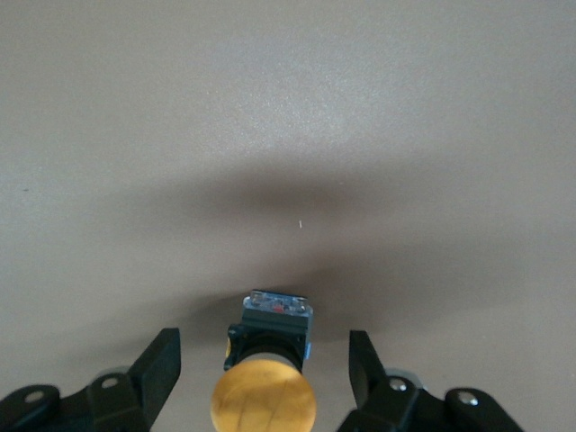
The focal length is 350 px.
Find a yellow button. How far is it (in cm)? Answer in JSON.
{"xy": [263, 395], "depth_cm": 12.2}
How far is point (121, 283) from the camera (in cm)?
20.0
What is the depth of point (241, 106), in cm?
18.2
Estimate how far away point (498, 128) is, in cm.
18.0
